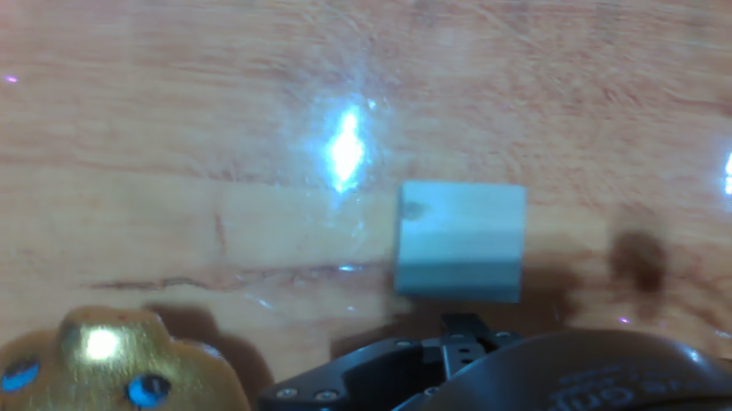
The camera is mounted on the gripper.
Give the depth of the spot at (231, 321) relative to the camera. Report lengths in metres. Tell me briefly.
The range from the camera to the spot at (231, 321) is 0.26 m.
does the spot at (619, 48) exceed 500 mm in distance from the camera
no
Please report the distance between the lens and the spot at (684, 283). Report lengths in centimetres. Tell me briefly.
The distance from the camera to the spot at (684, 283) is 26 cm.
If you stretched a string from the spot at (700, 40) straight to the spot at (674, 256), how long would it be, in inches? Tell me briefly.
From the spot at (700, 40) to the spot at (674, 256) it is 4 in.
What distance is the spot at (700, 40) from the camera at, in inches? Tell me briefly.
The spot at (700, 40) lies at roughly 10 in from the camera.
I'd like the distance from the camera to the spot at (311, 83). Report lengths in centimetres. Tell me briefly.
Seen from the camera, the spot at (311, 83) lies at a depth of 26 cm.
